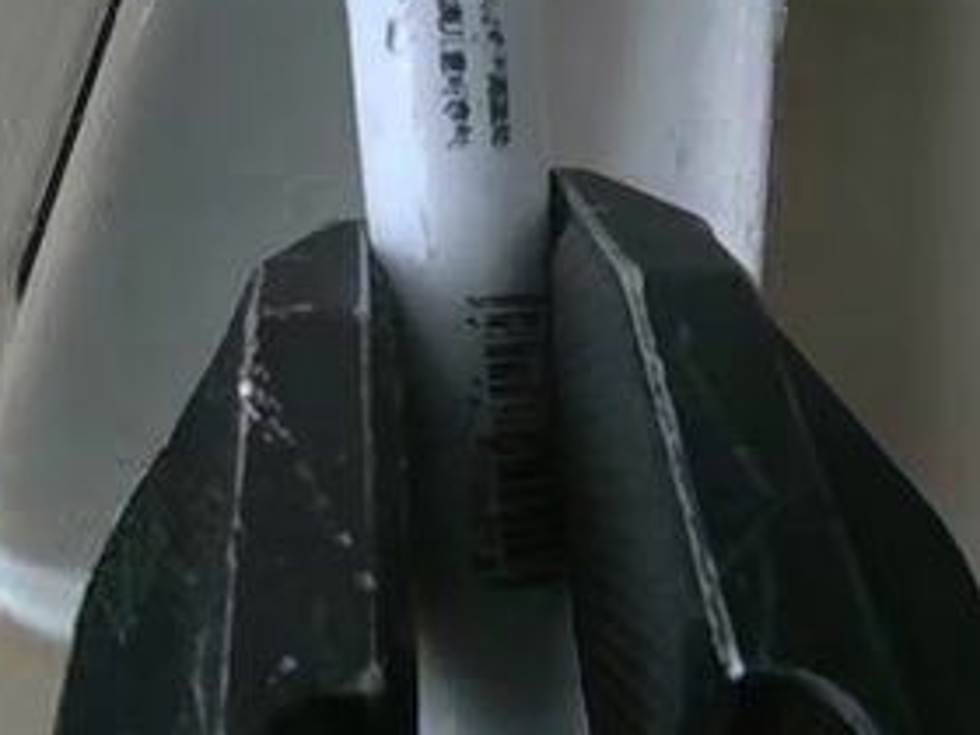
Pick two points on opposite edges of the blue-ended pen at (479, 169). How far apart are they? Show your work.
Actual span ≈ 1.3 cm
Edge pixels: (363, 179), (548, 164)
Span in pixels = √((548 - 363)² + (179 - 164)²) = 186 px
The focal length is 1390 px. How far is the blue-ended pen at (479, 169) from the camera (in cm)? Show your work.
Depth = focal length · actual span / span in pixels = 1390 · 1.3 / 186 = 9.7 cm
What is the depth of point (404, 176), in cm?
9.4
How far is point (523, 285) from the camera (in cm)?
9.0
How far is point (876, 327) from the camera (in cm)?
18.2
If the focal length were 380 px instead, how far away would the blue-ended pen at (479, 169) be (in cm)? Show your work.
Depth = focal length · actual span / span in pixels = 380 · 1.3 / 186 = 2.7 cm
